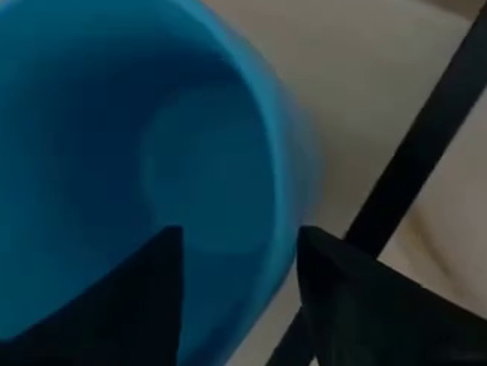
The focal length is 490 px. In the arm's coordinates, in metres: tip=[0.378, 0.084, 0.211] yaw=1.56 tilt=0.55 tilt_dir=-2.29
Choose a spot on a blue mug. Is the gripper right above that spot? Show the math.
Blue mug: at (98, 149)
Going straight down, the gripper lands at: (311, 222)
Error right in the picture ≈ -0.062 m
Error up in the picture ≈ 0.025 m
Picture right, in the arm's axes = (cos(yaw), sin(yaw)) = (cos(1.56), sin(1.56)) = (0.011, 1.000)
Picture up, in the arm's axes = (-sin(yaw), cos(yaw)) = (-1.000, 0.011)
Move = error right × picture right + error up × picture up = -0.062 × (0.011, 1.000) + 0.025 × (-1.000, 0.011) = (-0.026, -0.062) m
New position = tip + move = (0.378, 0.084) + (-0.026, -0.062) = (0.352, 0.022) m
Distance to move = √((-0.026)² + (-0.062)²) = 0.067 m
Lined up (within 0.02 m)? 0.067 ≥ 0.02, so no
